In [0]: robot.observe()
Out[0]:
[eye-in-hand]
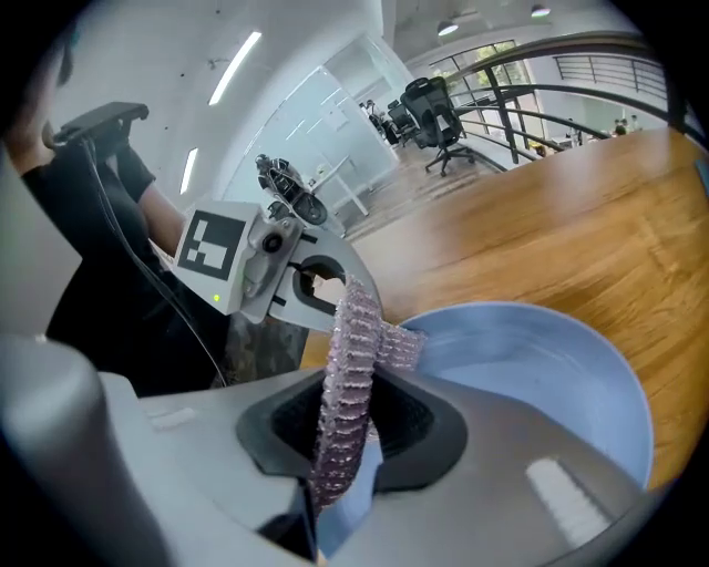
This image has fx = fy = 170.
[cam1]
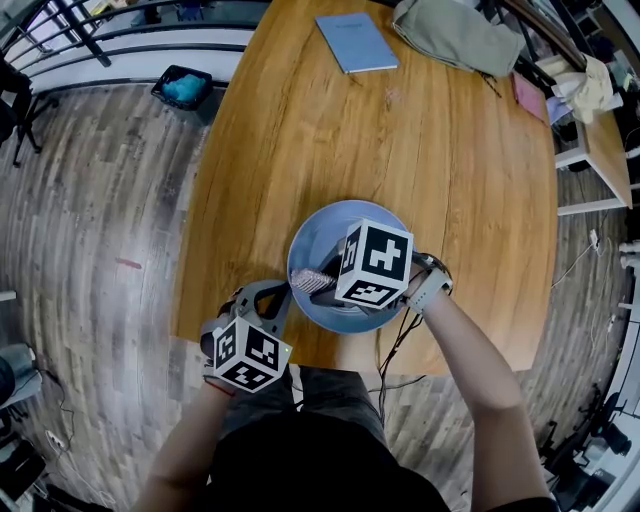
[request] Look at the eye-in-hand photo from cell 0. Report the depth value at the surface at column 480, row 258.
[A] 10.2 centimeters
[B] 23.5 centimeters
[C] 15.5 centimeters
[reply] C
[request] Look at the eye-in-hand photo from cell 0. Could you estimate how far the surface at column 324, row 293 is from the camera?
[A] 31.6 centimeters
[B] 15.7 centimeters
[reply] A
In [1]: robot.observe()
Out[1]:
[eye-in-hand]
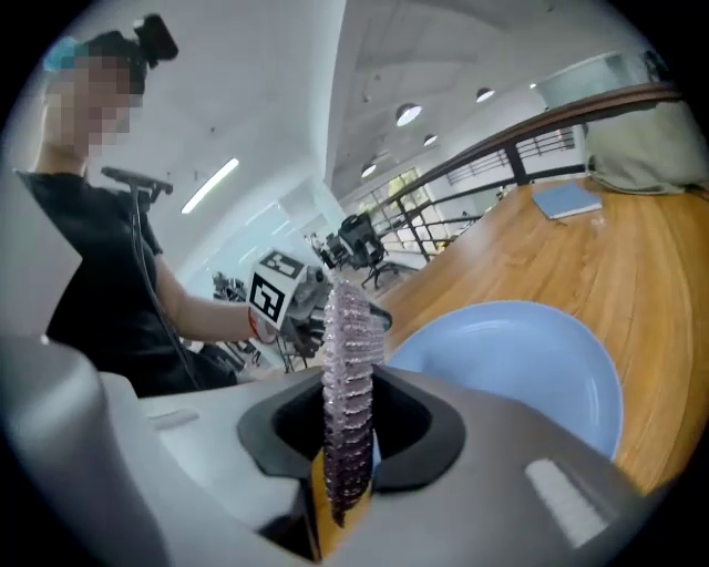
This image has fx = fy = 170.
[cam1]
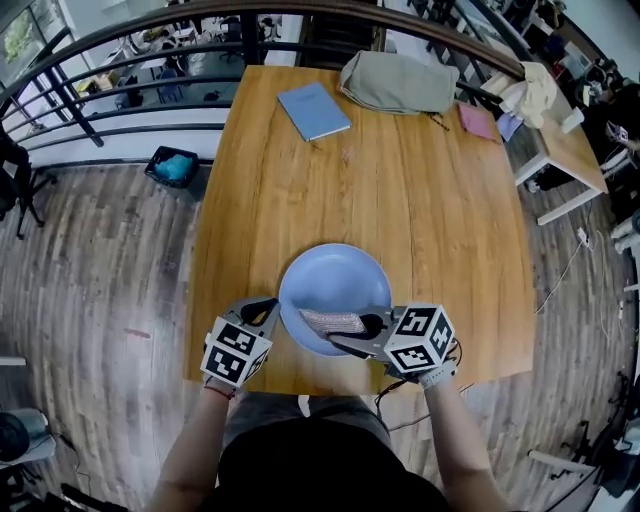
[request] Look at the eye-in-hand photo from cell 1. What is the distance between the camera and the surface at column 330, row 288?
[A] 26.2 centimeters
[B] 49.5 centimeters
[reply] A
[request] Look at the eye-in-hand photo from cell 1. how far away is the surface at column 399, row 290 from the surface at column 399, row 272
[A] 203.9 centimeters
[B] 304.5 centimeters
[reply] A
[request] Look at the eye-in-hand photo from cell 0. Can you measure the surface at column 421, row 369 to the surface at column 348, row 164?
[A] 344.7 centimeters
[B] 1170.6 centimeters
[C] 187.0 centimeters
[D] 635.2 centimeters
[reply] A
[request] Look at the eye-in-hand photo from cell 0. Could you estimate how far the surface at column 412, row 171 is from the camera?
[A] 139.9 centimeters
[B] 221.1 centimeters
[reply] B
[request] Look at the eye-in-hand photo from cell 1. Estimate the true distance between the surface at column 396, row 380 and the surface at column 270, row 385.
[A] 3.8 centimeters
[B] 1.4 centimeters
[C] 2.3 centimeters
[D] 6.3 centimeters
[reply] D
